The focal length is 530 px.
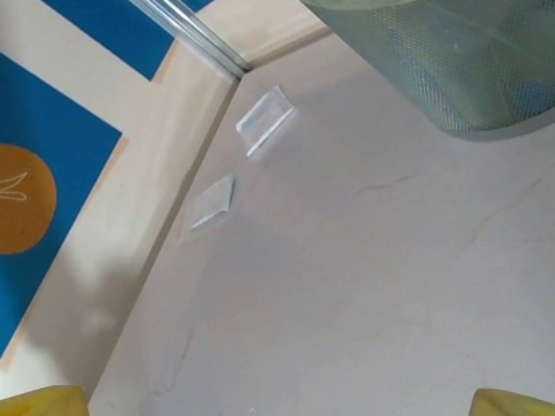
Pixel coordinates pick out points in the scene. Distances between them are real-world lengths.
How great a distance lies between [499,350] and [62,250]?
661 millimetres

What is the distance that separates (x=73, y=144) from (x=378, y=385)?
2.046 ft

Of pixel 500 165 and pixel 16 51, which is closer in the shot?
pixel 500 165

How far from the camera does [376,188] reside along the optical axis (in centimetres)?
54.1

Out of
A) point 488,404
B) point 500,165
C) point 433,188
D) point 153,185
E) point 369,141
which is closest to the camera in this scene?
point 488,404

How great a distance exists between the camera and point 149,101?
91.2cm

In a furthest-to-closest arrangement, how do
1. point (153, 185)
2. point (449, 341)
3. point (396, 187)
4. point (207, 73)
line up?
point (207, 73)
point (153, 185)
point (396, 187)
point (449, 341)

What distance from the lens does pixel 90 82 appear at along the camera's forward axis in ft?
2.782

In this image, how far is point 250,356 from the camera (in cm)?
54.9

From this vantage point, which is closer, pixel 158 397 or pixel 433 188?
pixel 433 188

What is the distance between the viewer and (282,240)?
61.4 cm

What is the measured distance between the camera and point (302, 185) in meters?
0.643

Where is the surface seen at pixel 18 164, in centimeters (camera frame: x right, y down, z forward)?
(-38.4, -6.4, 77.2)

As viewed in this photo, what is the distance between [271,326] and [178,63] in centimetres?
58.1

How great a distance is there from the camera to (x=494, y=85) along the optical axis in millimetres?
393

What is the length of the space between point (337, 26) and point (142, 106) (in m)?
0.570

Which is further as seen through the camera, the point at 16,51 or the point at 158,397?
the point at 16,51

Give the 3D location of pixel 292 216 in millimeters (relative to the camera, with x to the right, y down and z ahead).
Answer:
(18, 11, 623)

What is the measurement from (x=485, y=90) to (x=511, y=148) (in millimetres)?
70

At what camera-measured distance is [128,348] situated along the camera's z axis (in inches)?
30.04

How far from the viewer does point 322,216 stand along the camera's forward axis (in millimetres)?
581

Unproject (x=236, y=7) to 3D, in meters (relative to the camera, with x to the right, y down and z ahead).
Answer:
(-0.068, -0.333, 0.883)

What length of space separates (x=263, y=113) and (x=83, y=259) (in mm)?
365
